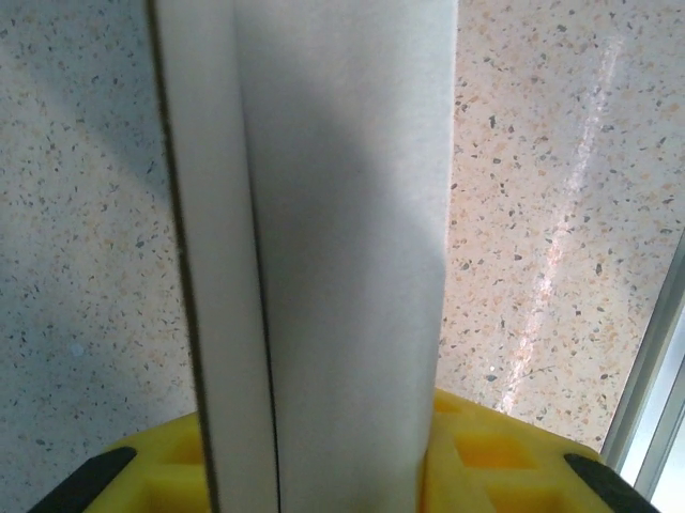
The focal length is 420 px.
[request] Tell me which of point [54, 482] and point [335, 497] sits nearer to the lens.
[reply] point [335, 497]
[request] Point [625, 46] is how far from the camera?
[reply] 0.180 m
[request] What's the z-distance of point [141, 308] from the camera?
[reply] 0.221 m
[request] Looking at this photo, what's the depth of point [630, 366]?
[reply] 0.200 m
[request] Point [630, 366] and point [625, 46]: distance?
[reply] 0.147 m
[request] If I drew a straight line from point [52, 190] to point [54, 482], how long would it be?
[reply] 0.171 m
